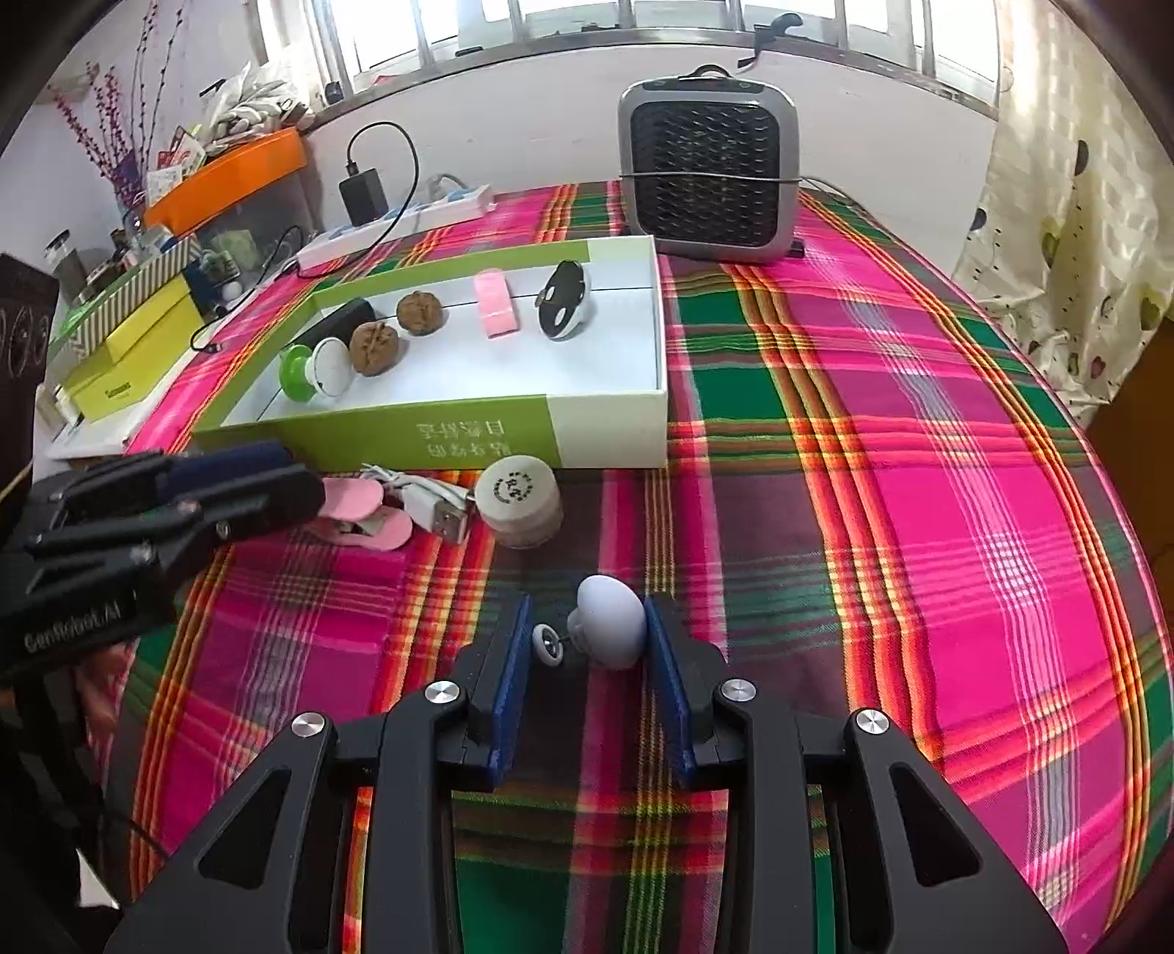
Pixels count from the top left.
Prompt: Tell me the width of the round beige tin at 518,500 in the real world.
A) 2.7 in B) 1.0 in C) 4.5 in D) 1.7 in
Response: B

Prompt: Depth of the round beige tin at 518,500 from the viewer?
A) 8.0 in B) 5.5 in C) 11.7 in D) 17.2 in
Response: B

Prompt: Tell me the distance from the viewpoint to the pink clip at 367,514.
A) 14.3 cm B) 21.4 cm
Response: A

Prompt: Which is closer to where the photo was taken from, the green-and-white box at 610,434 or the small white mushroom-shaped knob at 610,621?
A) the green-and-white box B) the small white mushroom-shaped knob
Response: B

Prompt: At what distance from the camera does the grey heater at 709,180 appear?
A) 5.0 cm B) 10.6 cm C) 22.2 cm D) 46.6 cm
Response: C

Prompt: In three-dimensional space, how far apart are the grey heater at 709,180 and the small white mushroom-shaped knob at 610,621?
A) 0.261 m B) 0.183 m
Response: A

